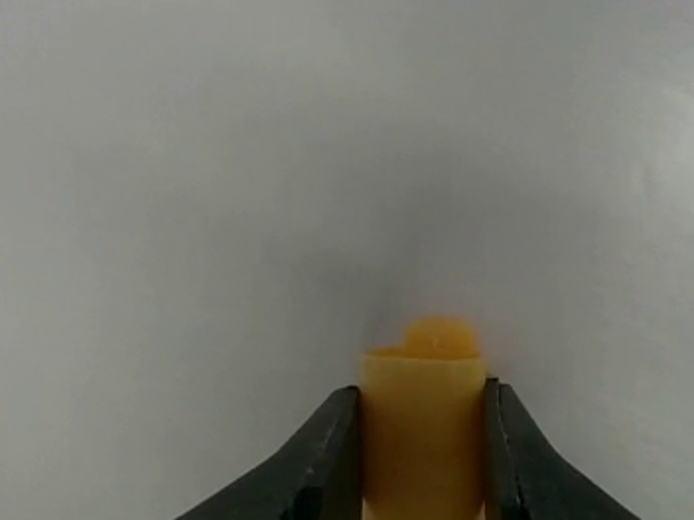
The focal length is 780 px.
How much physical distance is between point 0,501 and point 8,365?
31 millimetres

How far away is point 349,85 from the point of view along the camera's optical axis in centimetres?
14.7

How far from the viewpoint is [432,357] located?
133 mm

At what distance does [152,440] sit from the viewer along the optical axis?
165mm

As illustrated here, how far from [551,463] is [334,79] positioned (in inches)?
3.27

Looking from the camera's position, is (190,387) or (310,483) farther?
(190,387)

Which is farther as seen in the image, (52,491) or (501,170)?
(52,491)

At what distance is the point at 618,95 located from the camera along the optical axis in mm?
133

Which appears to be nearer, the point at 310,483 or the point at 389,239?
the point at 310,483

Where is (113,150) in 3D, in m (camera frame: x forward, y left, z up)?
(0.163, 0.046, 0.021)

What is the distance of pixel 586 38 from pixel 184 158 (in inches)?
3.12

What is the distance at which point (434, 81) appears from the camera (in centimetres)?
14.3

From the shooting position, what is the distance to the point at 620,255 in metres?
0.14

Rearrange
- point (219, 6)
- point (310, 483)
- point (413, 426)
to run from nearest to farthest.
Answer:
point (310, 483) → point (413, 426) → point (219, 6)

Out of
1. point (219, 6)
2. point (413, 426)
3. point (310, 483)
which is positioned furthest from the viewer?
point (219, 6)

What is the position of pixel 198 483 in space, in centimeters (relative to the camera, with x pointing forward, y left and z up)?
(16.3, 3.0, -4.6)

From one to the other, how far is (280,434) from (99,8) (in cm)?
9.0

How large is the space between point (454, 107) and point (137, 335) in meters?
0.08

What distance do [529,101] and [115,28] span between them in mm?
82

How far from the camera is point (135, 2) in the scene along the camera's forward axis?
0.16 meters

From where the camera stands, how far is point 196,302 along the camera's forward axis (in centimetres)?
16.0

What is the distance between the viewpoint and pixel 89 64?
163 millimetres

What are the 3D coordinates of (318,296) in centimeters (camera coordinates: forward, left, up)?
(15.2, 0.5, -0.7)
